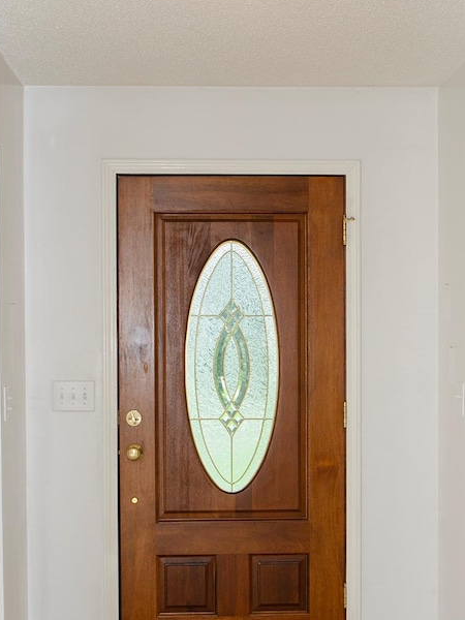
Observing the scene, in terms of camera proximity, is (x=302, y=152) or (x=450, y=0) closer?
(x=450, y=0)

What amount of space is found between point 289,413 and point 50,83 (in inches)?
65.2

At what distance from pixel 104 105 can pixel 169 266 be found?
70 centimetres

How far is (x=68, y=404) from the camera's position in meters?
3.72

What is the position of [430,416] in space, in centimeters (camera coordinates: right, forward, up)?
(83, 377, -45)

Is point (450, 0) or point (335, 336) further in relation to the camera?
point (335, 336)

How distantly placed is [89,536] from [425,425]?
1473mm

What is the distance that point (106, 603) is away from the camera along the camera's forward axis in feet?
12.1

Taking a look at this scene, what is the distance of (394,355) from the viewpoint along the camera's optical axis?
12.4 ft

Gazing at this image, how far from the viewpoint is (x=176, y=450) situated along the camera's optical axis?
12.3ft

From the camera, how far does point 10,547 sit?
339 cm

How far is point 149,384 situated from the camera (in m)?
3.74

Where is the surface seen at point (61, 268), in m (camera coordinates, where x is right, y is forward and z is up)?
(-0.70, 3.75, 0.17)

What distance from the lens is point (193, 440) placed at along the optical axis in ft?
12.3

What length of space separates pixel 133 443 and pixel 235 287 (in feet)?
2.53

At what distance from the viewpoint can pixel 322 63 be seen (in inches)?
135

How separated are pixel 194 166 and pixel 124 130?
322mm

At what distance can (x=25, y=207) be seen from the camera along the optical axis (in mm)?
3741

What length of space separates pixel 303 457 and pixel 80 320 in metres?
1.09

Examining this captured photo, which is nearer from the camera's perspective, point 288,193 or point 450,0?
point 450,0

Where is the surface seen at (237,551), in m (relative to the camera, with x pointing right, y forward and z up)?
(0.02, 3.74, -1.01)
